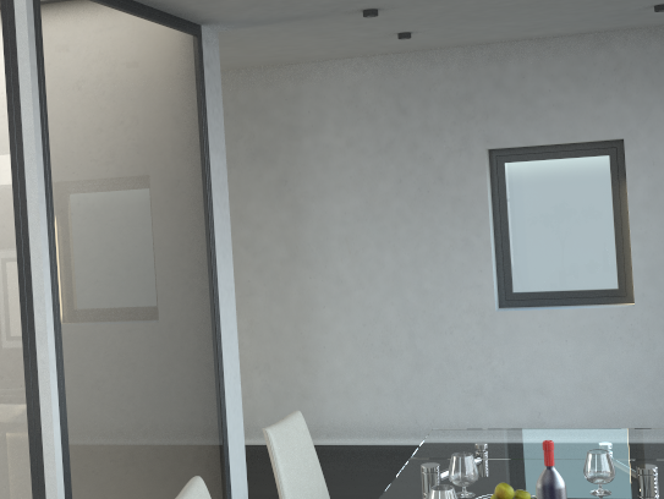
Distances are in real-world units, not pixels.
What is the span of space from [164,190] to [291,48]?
2.00 m

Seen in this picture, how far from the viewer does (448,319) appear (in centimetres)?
747

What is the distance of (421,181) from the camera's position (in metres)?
7.46

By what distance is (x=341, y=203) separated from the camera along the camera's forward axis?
25.0 ft

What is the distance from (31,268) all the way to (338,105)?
12.6ft

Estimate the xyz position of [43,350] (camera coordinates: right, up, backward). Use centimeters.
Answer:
(-109, -38, -407)

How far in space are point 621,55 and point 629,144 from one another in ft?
1.91

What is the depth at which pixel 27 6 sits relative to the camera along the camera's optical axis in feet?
13.2

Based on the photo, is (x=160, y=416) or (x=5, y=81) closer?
(x=5, y=81)

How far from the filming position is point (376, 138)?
7.52 m

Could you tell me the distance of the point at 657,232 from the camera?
7085 mm

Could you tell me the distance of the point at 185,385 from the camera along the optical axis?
532cm

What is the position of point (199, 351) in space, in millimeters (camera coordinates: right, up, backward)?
(-673, -518, -5529)

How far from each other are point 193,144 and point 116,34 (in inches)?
37.2

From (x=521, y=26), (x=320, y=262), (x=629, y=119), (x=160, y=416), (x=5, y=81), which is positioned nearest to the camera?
(x=5, y=81)

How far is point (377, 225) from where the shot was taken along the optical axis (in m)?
7.56

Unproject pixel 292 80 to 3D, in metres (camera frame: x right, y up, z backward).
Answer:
(-0.28, 1.20, -7.65)

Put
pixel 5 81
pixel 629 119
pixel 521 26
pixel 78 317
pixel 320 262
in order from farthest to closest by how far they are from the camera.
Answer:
pixel 320 262 → pixel 629 119 → pixel 521 26 → pixel 78 317 → pixel 5 81

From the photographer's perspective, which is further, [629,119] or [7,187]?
[629,119]

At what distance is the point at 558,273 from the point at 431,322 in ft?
3.05

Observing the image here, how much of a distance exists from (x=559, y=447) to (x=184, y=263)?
6.95 ft

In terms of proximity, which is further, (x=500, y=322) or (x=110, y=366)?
(x=500, y=322)

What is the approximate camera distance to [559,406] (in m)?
7.32
